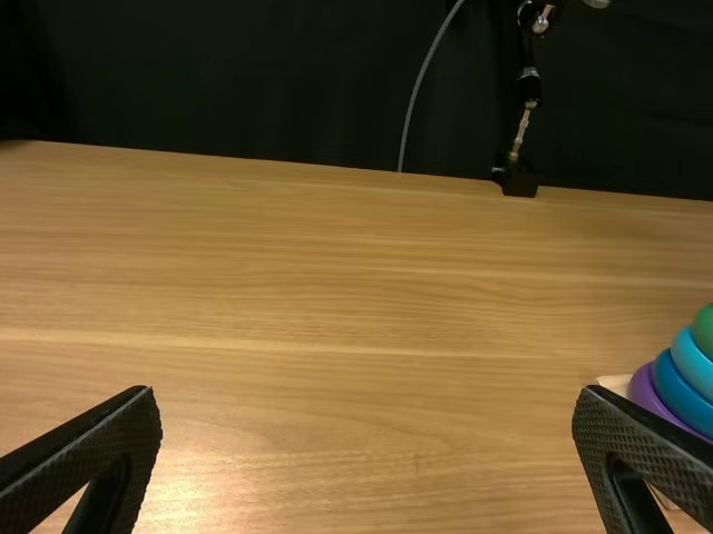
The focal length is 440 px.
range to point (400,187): 57 centimetres
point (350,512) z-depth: 22 centimetres
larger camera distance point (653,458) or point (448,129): point (448,129)
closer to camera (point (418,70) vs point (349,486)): point (349,486)
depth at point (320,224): 47 centimetres
